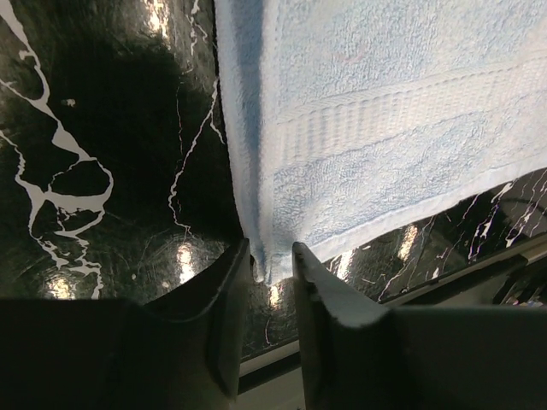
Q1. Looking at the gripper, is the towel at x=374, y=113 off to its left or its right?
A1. right

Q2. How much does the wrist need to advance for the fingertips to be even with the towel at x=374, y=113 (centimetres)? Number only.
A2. 4.4

